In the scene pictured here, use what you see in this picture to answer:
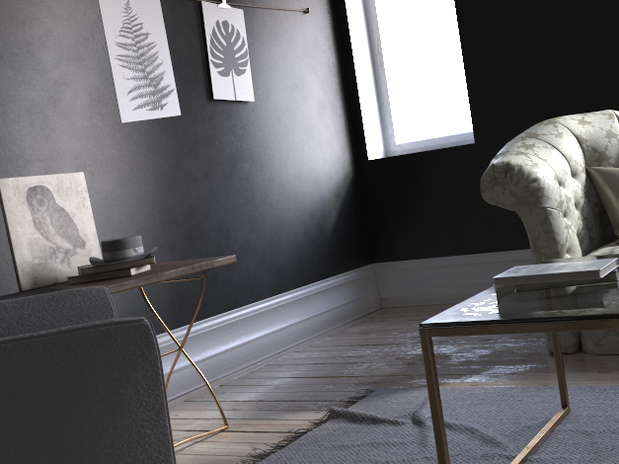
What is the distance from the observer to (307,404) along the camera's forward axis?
391 centimetres

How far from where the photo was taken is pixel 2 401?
123 cm

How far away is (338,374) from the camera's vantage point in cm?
441

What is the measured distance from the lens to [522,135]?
4528mm

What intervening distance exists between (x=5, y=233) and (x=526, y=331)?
96.4 inches

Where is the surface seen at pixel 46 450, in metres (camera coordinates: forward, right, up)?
(1.24, -0.36, -0.30)

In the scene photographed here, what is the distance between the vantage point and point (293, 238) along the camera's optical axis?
5585 mm

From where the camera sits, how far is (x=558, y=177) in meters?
4.26

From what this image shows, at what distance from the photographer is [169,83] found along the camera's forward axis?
470 centimetres

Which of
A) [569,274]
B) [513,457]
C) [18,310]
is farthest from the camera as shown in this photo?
[513,457]

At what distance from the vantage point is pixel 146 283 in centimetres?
325

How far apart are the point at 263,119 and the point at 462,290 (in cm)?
185

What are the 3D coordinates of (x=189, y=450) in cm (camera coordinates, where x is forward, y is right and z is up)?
(348, -47, -85)

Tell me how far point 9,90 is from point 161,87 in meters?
0.99

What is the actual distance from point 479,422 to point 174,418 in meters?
1.49

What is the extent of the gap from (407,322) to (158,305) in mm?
1826

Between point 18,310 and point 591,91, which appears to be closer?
point 18,310

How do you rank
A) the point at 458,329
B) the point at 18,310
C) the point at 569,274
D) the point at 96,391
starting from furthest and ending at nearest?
the point at 569,274 → the point at 458,329 → the point at 18,310 → the point at 96,391

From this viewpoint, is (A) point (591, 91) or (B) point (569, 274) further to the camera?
(A) point (591, 91)

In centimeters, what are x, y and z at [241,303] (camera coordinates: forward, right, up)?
(506, -39, -41)

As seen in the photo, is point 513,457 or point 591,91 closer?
point 513,457

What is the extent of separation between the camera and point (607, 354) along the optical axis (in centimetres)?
396

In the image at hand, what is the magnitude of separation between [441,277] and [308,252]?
105cm
